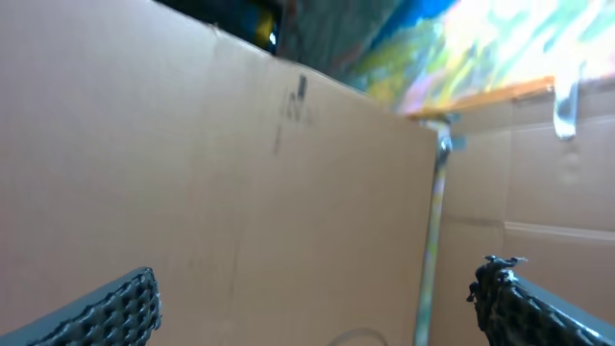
The brown cardboard wall at pixel (240, 173) sits 27.8 inches from the camera.
The point at (89, 86) and the point at (233, 236) differ in depth, and the closer of them is the point at (89, 86).
The estimated distance from the thin metal post at pixel (437, 221) to the point at (89, 86) is 42.3 inches.
Depth-wise, of the point at (129, 252) and the thin metal post at pixel (437, 221), the nearer is the point at (129, 252).
As far as I can tell, the point at (201, 188) is 25.7 inches from the camera.
